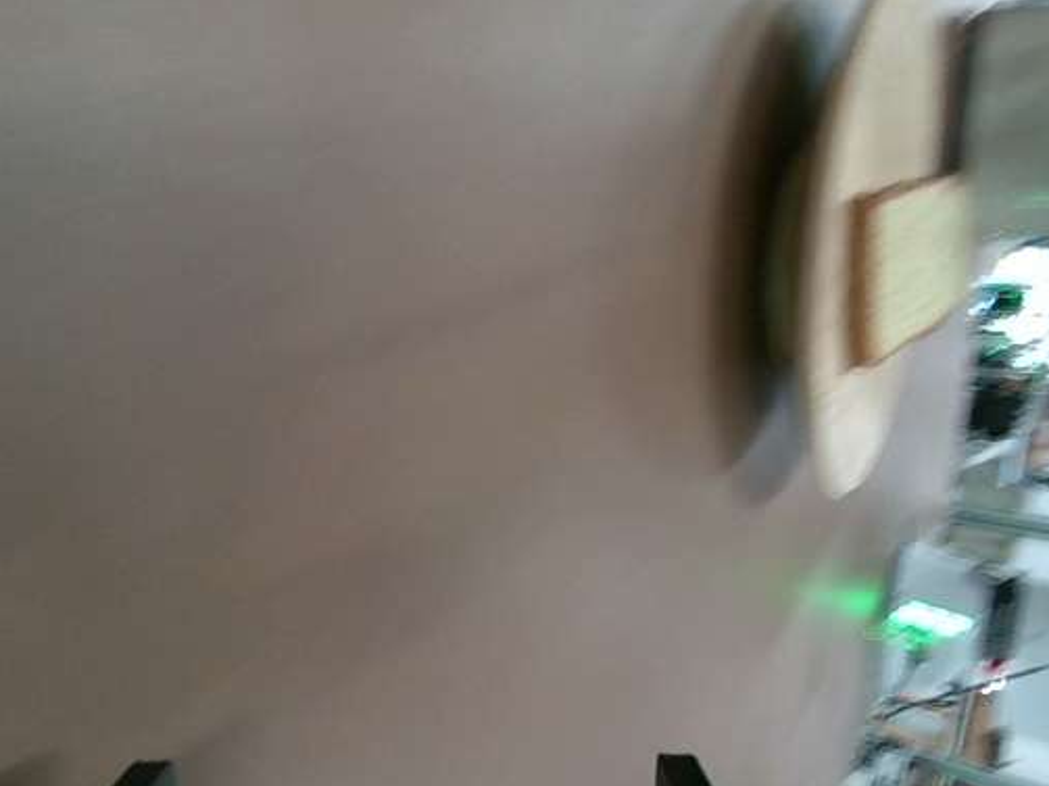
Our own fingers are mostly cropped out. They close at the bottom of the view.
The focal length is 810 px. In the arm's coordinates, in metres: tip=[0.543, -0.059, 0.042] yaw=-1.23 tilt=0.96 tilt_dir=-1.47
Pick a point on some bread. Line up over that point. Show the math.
Bread: pixel (912, 238)
Where the gripper would land: (271, 703)
Offset right in the image: about 0.424 m
Offset up in the image: about 0.099 m
Image right, in the arm's axes = (cos(yaw), sin(yaw)) = (cos(-1.23), sin(-1.23)) = (0.334, -0.942)
Image up, in the arm's axes = (-sin(yaw), cos(yaw)) = (0.942, 0.334)
Move = offset right * image right + offset up * image up = 0.424 * (0.334, -0.942) + 0.099 * (0.942, 0.334) = (0.235, -0.366) m
Goal = tip + move = (0.543, -0.059) + (0.235, -0.366) = (0.778, -0.425) m
Distance to move = sqrt(0.235^2 + (-0.366)^2) = 0.435 m
Already lined up (within 0.02 m)? 0.435 >= 0.02, so no
